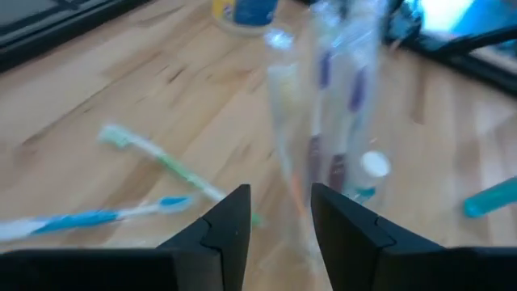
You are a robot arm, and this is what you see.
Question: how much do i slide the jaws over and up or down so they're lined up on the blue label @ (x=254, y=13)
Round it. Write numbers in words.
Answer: two centimetres to the left and eleven centimetres up

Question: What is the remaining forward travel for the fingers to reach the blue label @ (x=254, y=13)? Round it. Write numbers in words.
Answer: thirty-six centimetres

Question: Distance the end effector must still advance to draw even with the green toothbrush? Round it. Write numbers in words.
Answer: seventeen centimetres

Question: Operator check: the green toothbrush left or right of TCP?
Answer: left

